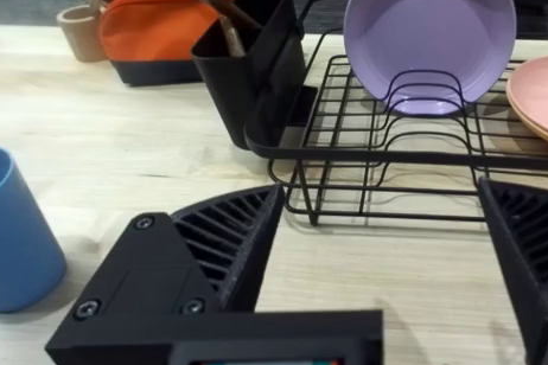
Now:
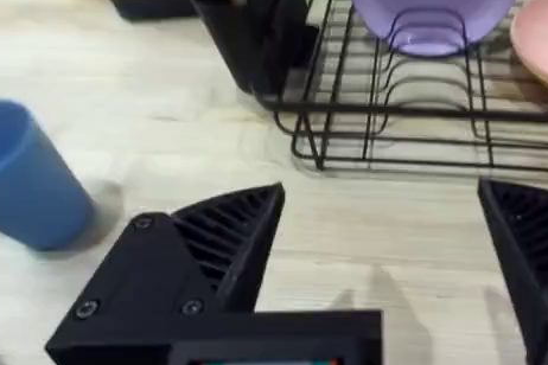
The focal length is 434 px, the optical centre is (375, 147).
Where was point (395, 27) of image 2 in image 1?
[392, 87]
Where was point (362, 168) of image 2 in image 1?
[359, 225]
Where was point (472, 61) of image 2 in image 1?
[470, 119]
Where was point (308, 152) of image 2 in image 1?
[302, 206]
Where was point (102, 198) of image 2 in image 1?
[77, 257]
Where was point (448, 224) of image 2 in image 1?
[452, 282]
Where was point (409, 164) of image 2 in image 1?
[408, 219]
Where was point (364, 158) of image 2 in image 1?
[361, 212]
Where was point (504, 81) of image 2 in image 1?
[503, 137]
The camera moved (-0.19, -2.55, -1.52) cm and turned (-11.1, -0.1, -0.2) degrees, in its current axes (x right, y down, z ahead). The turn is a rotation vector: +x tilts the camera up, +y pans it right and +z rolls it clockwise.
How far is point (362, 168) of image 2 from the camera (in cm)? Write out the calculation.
In image 1: (359, 225)
Lens distortion: small
Without the rotation = (359, 225) rotated by (11.1, 0.1, 0.2) degrees = (360, 140)
Shift in y = 140 - 168 = -28 px
Pixels from centre = 140 - 147 = -7 px
Depth = (focal length * move down - pixels from centre * move ahead) / shift = (434 * (-2.55) - (-7) * (-1.52)) / (-28) = (-1106.7 - 10.64) / (-28) = -1117.34 / (-28) = 39.9 cm
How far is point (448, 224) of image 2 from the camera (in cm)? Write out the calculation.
In image 1: (452, 282)
Lens distortion: small
Without the rotation = (452, 282) rotated by (11.1, 0.1, 0.2) degrees = (449, 194)
Shift in y = 194 - 224 = -30 px
Pixels from centre = 194 - 147 = 47 px
Depth = (focal length * move down - pixels from centre * move ahead) / shift = (434 * (-2.55) - 47 * (-1.52)) / (-30) = (-1106.7 - (-71.44)) / (-30) = -1035.26 / (-30) = 34.5 cm
